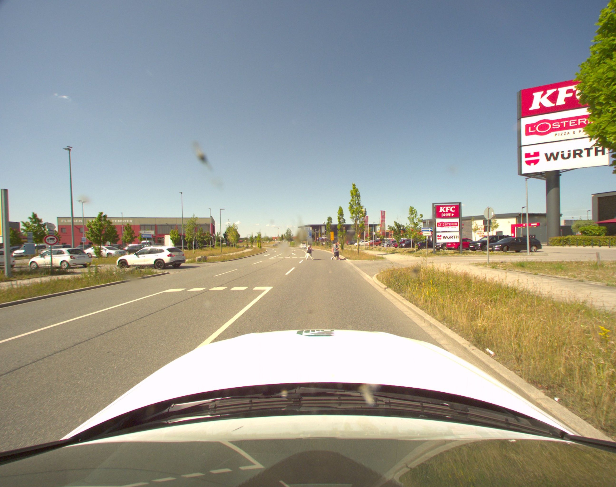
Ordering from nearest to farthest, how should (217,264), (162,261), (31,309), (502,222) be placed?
(31,309), (162,261), (217,264), (502,222)

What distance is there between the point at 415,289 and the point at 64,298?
36.0 feet

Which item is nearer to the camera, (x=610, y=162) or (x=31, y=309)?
(x=610, y=162)

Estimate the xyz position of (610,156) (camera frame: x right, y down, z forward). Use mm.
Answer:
(2955, -840, 2281)

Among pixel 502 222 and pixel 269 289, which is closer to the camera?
pixel 269 289

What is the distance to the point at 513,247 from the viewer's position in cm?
2163

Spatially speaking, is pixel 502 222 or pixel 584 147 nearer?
pixel 584 147

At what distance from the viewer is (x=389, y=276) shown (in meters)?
8.40

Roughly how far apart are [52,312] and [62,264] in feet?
38.3

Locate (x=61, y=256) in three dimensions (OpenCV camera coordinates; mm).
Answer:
(-18006, 1047, 16541)

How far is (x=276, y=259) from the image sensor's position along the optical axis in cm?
2094

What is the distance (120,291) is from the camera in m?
8.15

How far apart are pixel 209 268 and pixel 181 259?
228 centimetres

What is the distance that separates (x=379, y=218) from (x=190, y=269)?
33.7 m

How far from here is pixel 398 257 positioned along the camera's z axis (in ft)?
61.3

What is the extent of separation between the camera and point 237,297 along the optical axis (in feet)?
21.3

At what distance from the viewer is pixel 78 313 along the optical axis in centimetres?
541

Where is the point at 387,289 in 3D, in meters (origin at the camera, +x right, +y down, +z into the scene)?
(2.24, 1.41, 6.88)

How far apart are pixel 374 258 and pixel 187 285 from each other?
13.7 m

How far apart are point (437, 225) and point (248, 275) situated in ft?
54.3

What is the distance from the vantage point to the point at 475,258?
15.4m

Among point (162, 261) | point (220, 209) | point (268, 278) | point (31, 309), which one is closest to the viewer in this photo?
point (31, 309)

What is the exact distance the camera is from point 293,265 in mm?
15766
